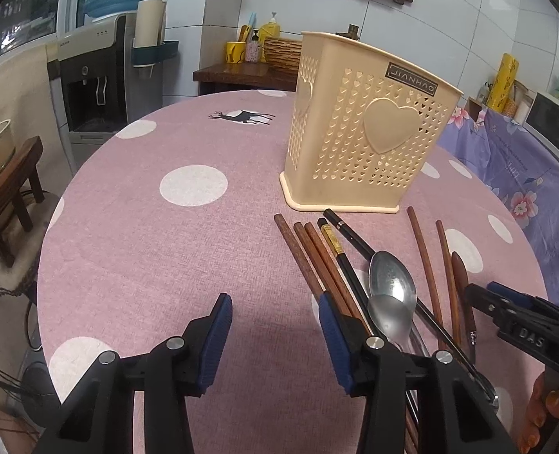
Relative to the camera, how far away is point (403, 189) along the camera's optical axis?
229mm

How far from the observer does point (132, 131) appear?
30.0 centimetres

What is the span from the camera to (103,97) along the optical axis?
54.8 cm

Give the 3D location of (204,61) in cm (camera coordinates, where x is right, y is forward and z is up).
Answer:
(-28.3, 73.4, 64.1)

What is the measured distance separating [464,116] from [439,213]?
2.249 feet

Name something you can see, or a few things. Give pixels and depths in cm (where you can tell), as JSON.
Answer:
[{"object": "wooden stool", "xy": [1, 205]}, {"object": "beige perforated utensil holder", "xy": [365, 130], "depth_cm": 16.9}, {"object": "water dispenser", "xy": [95, 76]}]

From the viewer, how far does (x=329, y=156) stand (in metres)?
0.189

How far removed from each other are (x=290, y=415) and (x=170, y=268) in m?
0.127

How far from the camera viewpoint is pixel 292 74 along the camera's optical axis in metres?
0.713

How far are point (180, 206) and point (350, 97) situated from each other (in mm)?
167

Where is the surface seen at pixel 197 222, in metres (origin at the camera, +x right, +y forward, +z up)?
(-0.069, 0.194, 0.004)

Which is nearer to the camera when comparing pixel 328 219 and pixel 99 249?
pixel 99 249

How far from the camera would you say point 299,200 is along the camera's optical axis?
0.220 metres

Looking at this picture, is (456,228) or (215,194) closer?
(215,194)

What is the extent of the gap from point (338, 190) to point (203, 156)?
161 millimetres

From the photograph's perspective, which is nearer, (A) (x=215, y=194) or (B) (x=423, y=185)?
(A) (x=215, y=194)

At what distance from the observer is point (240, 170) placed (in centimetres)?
25.6

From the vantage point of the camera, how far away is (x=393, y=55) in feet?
0.396
